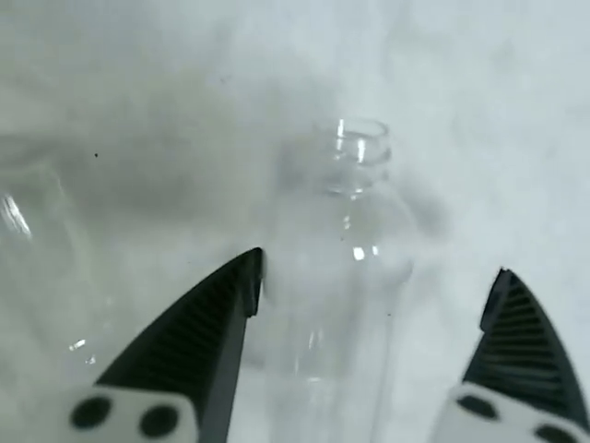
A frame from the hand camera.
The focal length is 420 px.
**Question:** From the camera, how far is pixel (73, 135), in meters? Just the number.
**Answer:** 0.124

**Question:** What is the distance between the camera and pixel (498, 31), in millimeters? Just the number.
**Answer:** 105

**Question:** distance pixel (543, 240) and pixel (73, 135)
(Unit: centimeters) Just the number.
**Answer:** 14.7

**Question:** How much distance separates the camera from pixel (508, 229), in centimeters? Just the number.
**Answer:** 13.0

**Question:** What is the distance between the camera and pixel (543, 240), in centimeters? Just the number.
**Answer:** 13.1

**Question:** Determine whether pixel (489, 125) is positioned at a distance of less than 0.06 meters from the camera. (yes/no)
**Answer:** no

